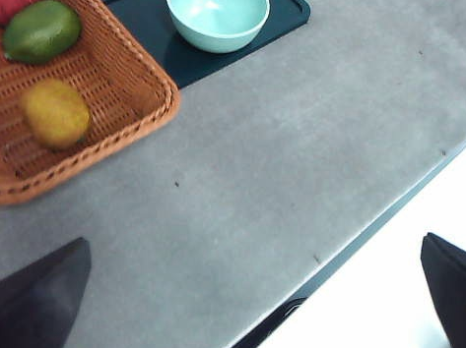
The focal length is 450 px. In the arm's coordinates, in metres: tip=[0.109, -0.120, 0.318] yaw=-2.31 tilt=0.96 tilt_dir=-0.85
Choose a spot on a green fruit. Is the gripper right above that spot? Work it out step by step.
Green fruit: pixel (42, 30)
Where the gripper would land: below the image
Error right in the image ≈ -0.182 m
Error up in the image ≈ 0.297 m
Image right, in the arm's axes = (cos(yaw), sin(yaw)) = (cos(-2.31), sin(-2.31)) = (-0.674, -0.739)
Image up, in the arm's axes = (-sin(yaw), cos(yaw)) = (0.739, -0.674)
Move = error right × image right + error up × image up = -0.182 × (-0.674, -0.739) + 0.297 × (0.739, -0.674) = (0.342, -0.066) m
New position = tip + move = (0.109, -0.120) + (0.342, -0.066) = (0.451, -0.186) m
Distance to move = √(0.342² + (-0.066)²) = 0.348 m
Lined up (within 0.02 m)? 0.348 ≥ 0.02, so no
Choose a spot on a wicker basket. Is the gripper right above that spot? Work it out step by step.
Wicker basket: pixel (133, 90)
Where the gripper would land: below the image
Error right in the image ≈ -0.092 m
Error up in the image ≈ 0.258 m
Image right, in the arm's axes = (cos(yaw), sin(yaw)) = (cos(-2.31), sin(-2.31)) = (-0.674, -0.739)
Image up, in the arm's axes = (-sin(yaw), cos(yaw)) = (0.739, -0.674)
Move = error right × image right + error up × image up = -0.092 × (-0.674, -0.739) + 0.258 × (0.739, -0.674) = (0.253, -0.106) m
New position = tip + move = (0.109, -0.120) + (0.253, -0.106) = (0.362, -0.226) m
Distance to move = √(0.253² + (-0.106)²) = 0.274 m
Lined up (within 0.02 m)? 0.274 ≥ 0.02, so no
